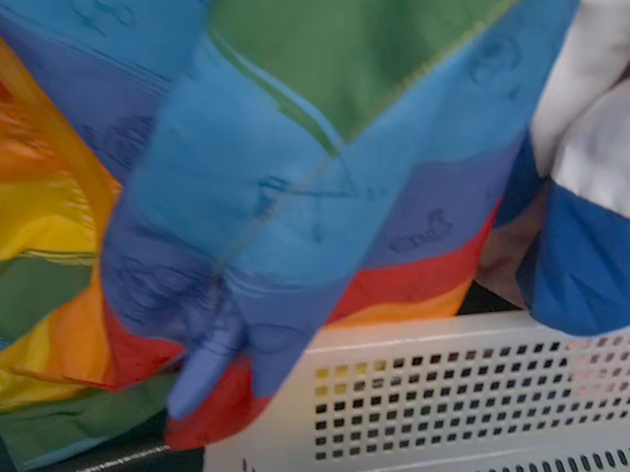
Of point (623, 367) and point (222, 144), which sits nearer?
point (222, 144)

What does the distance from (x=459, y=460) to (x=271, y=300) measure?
0.245 meters

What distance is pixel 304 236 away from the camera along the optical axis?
0.405 ft

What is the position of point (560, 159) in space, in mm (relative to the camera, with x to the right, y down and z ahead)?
(93, -27, 185)

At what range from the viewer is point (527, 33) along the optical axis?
10.3 cm

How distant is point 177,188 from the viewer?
12.5cm

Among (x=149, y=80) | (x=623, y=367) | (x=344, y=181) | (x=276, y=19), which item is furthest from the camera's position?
(x=623, y=367)

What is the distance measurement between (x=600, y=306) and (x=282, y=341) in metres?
0.133

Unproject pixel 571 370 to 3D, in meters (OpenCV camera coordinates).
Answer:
(0.155, 0.077, 0.297)

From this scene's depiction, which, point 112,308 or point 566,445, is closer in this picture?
point 112,308

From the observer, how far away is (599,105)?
17.3 cm

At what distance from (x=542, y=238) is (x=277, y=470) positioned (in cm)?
18.8

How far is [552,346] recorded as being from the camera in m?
0.285

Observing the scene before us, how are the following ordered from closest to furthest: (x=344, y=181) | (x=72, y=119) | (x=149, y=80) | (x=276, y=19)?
(x=276, y=19) → (x=344, y=181) → (x=149, y=80) → (x=72, y=119)

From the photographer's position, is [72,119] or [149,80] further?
[72,119]

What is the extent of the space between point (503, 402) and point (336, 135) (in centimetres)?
26.1

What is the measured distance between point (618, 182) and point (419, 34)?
0.114m

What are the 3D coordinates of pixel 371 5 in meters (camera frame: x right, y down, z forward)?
(0.011, -0.038, 0.092)

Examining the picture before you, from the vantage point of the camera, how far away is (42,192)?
1.052ft

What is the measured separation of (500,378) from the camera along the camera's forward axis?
0.964ft

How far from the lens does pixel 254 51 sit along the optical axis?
0.097m

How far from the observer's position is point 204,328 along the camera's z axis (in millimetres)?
170

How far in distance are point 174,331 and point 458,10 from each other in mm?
136
